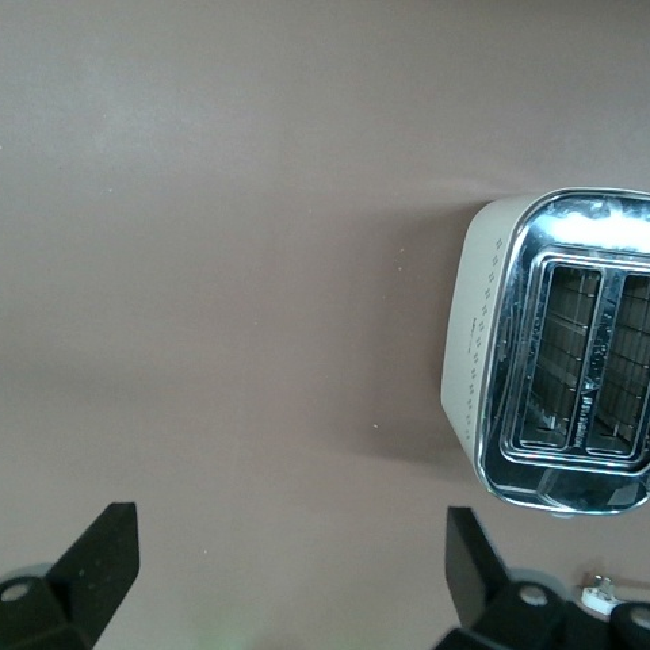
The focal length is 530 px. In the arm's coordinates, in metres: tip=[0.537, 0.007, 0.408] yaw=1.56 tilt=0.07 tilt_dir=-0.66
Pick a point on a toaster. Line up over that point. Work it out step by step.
Toaster: pixel (592, 364)
Going straight down, the gripper lands at: (332, 318)
Error right in the picture ≈ 0.199 m
Error up in the picture ≈ -0.010 m
Picture right, in the arm's axes = (cos(yaw), sin(yaw)) = (cos(1.56), sin(1.56)) = (0.011, 1.000)
Picture up, in the arm's axes = (-sin(yaw), cos(yaw)) = (-1.000, 0.011)
Move = error right × picture right + error up × picture up = 0.199 × (0.011, 1.000) + (-0.010) × (-1.000, 0.011) = (0.012, 0.199) m
Goal = tip + move = (0.537, 0.007) + (0.012, 0.199) = (0.549, 0.206) m
Length of the move = √(0.012² + 0.199²) = 0.199 m
Already lined up (within 0.02 m)? 0.199 ≥ 0.02, so no
